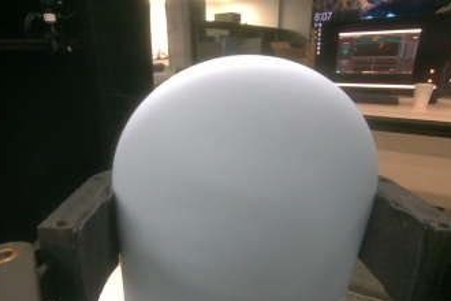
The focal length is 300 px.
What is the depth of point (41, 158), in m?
1.242
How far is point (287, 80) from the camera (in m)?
0.075
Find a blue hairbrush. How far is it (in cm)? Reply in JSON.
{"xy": [245, 199], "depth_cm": 7.5}
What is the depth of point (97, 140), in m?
1.459
